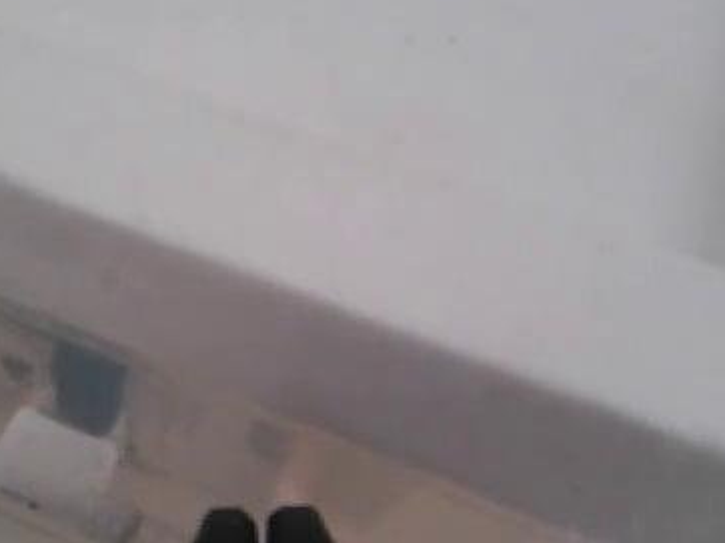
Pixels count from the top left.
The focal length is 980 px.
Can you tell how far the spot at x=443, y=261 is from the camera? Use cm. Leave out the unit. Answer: 8.1
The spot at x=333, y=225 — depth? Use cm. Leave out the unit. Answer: 8.3
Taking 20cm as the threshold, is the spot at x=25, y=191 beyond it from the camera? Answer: No
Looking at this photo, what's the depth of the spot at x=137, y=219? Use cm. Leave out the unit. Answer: 8.7
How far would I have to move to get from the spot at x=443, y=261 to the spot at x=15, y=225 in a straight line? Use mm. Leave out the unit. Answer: 41
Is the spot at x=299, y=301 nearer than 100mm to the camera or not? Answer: Yes
